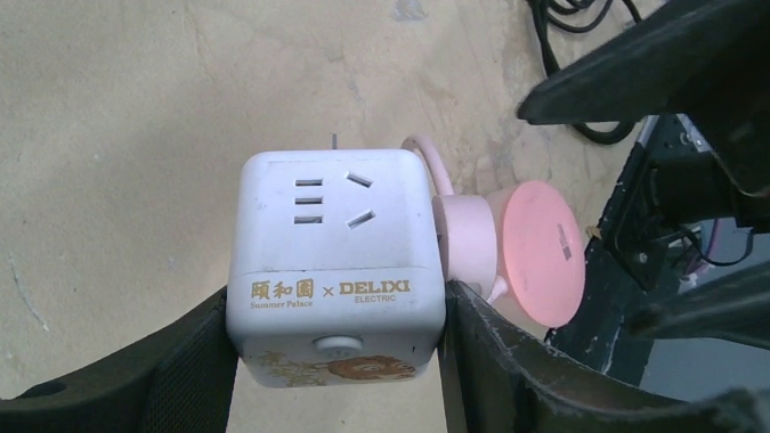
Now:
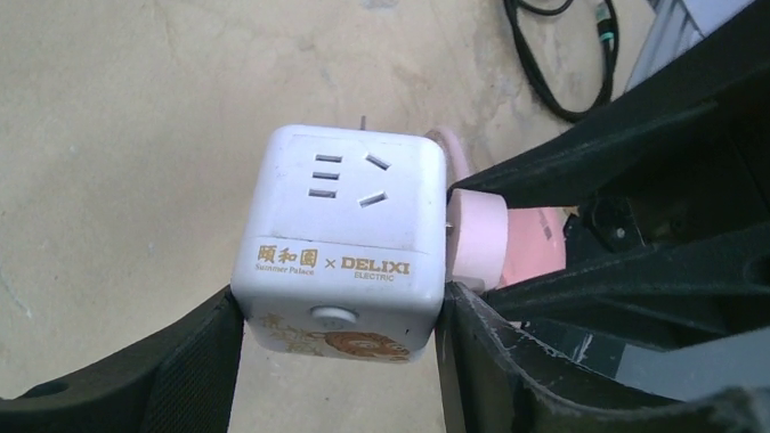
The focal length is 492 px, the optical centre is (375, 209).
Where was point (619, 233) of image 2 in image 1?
[642, 257]
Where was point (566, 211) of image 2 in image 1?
[588, 233]
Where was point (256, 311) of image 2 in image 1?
moved
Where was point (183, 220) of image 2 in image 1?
[205, 233]
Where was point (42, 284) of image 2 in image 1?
[60, 296]
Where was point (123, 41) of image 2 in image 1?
[152, 47]
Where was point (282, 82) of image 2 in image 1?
[310, 94]
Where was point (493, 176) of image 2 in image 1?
moved
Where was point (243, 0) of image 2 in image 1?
[274, 8]
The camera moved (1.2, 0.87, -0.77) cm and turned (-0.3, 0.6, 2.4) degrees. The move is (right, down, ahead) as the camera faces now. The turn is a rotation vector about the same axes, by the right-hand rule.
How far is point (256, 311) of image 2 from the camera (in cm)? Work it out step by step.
Match in image 1: it moved, so can't triangulate
Estimated depth ~ 12.8 cm
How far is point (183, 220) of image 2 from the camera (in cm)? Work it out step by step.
Match in image 1: (205, 233)
Lens distortion: small
Without the rotation = (205, 233) rotated by (0.3, -0.6, -2.4) degrees = (200, 238)
Shift in y = 238 - 220 = 18 px
Pixels from centre = 238 - 209 = 29 px
Depth = (focal length * move down - pixels from centre * move ahead) / shift = (492 * 0.87 - 29 * (-0.77)) / 18 = (428.04 - (-22.33)) / 18 = 450.37 / 18 = 25.0 cm
